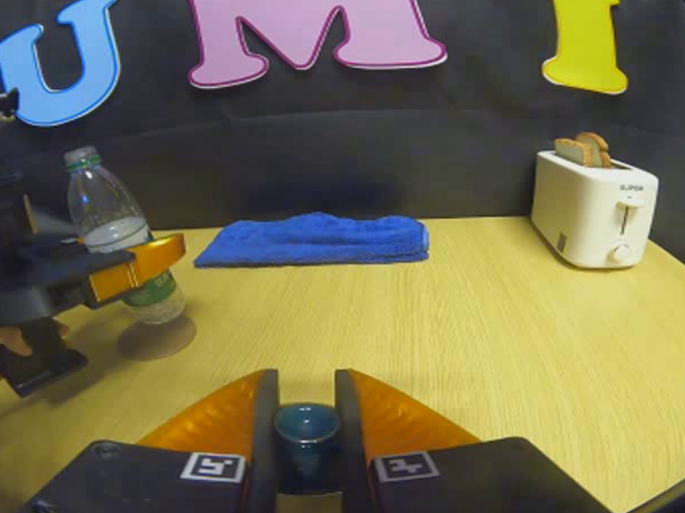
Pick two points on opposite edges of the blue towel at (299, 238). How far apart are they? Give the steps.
Physical size ≈ 37.1 cm
Opposite edges: (213, 241), (428, 236)
Apparent size = √((428 − 213)² + (241 − 236)²) = 215 px
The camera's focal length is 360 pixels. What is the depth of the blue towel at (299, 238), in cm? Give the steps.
Distance = focal length × physical size / apparent size = 360 × 37.1 / 215 = 62.1 cm
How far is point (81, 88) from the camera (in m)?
0.525
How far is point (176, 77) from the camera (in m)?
0.511
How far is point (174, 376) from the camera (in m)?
0.336
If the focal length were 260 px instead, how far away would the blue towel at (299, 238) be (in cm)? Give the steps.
Distance = focal length × physical size / apparent size = 260 × 37.1 / 215 = 44.9 cm
